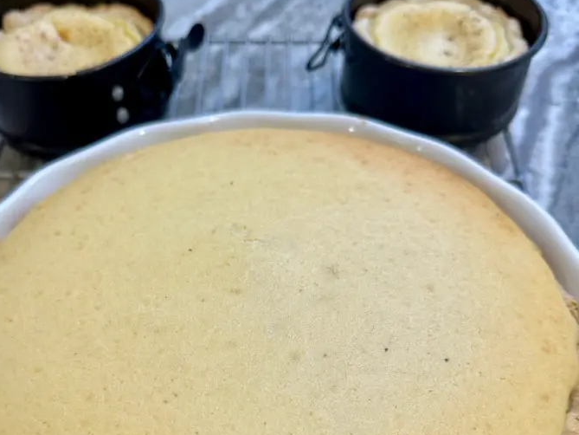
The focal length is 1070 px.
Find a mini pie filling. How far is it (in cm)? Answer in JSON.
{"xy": [441, 29], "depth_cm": 57.8}
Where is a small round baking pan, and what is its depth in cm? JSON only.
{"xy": [86, 90], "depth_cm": 53.6}
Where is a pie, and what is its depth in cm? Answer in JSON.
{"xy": [61, 37], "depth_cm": 57.7}
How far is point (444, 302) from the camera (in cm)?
44.4
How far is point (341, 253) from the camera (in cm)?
45.9
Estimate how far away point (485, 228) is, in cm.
47.4
